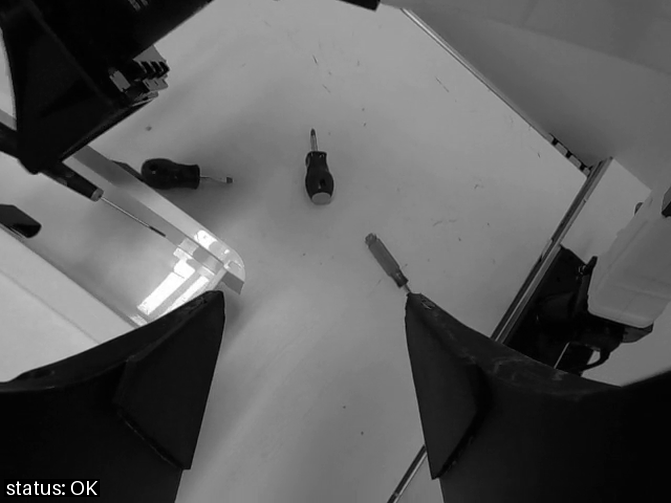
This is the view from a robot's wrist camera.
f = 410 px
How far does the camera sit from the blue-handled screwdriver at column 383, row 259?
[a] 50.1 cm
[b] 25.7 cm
[a]
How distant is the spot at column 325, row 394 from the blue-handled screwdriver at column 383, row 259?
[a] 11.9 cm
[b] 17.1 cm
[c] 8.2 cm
[b]
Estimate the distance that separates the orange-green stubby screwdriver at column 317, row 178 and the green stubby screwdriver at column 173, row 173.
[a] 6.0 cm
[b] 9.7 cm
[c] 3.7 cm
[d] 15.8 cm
[d]
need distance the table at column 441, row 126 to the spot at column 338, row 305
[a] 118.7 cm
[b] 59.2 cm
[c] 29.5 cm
[c]
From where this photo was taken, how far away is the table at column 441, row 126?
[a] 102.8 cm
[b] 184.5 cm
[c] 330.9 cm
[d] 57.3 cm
[d]
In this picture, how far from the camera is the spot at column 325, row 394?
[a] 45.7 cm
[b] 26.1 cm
[a]
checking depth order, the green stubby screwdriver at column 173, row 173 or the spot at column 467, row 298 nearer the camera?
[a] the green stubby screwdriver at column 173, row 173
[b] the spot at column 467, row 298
[a]
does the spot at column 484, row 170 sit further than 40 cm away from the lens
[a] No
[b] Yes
[b]
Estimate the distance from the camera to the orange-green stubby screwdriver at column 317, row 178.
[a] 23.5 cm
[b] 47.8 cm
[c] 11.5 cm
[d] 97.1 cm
[b]
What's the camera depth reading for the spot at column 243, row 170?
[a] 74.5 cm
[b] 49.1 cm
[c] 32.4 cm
[b]
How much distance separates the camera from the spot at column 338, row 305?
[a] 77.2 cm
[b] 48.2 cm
[b]
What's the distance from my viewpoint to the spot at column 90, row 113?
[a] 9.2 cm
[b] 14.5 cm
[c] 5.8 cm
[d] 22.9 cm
[d]
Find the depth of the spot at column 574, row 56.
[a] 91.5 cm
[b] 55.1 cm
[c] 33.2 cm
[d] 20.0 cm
[b]
